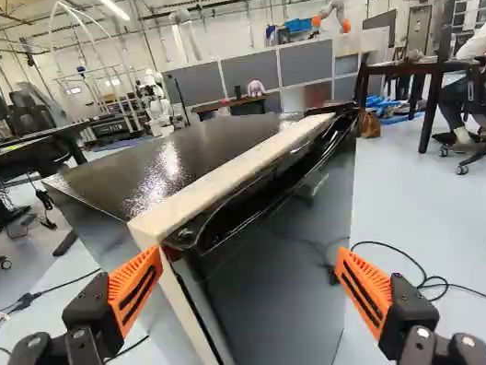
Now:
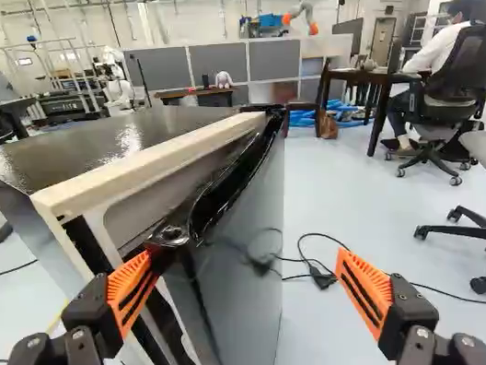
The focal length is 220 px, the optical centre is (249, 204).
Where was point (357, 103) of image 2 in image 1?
[398, 97]
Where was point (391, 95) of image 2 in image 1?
[443, 85]
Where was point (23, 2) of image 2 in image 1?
[71, 37]
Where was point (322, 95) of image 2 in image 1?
[360, 92]
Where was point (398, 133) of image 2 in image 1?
[453, 126]
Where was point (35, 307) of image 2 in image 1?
hidden
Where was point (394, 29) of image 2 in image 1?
[431, 17]
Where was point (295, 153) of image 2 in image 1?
hidden
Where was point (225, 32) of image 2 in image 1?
[252, 43]
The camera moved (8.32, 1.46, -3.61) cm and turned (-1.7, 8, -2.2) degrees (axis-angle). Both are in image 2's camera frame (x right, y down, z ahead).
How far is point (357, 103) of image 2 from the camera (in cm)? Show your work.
Same point in image 1: (398, 97)
Lens distortion: small
Corrected for the turn = (398, 97) rotated by (1.7, -8, 2.2) degrees = (362, 103)
Disparity in x = 362 - 357 = 5 px, too small to triangulate
Estimated depth ≈ 392.2 cm
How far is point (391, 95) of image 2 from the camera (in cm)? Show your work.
Same point in image 1: (443, 85)
Lens distortion: small
Corrected for the turn = (443, 85) rotated by (1.7, -8, 2.2) degrees = (400, 96)
Disparity in x = 400 - 391 = 9 px, too small to triangulate
Estimated depth ≈ 210.6 cm
